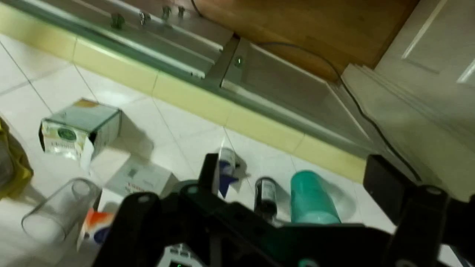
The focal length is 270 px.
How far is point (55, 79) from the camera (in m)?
0.672
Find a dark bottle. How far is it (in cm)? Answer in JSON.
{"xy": [266, 185], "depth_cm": 76.4}
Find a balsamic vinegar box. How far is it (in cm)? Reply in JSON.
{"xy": [79, 129], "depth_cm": 55.1}
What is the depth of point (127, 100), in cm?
68.9
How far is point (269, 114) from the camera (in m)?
0.733
